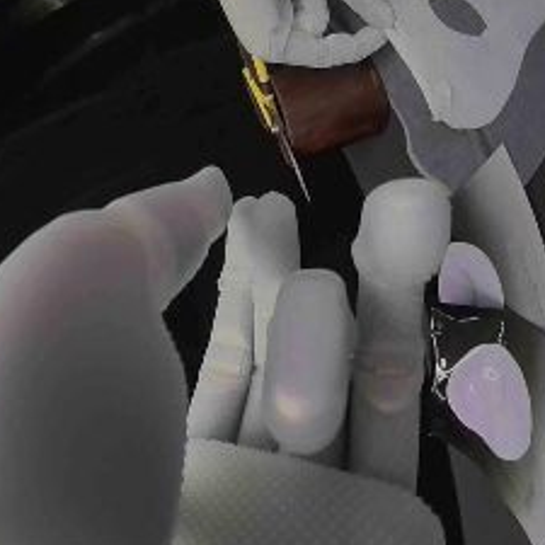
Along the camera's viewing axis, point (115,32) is 103 cm out.
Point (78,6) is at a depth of 92 cm.
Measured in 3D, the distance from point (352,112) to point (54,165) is 95 cm.
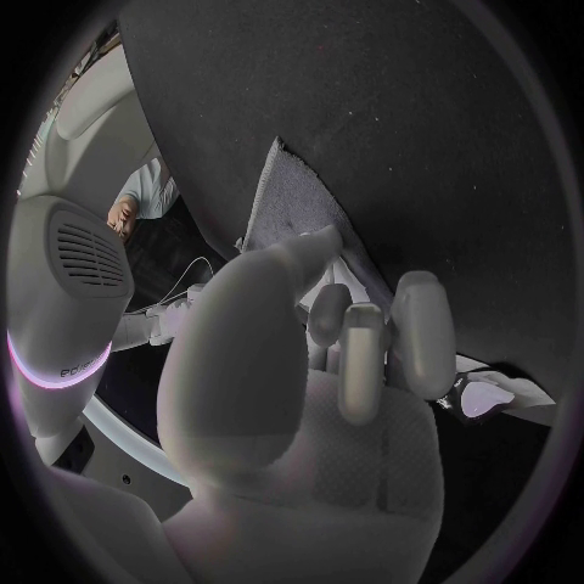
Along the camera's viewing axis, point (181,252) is 112 cm out.
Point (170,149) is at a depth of 15 cm.
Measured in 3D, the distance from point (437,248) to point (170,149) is 29 cm.
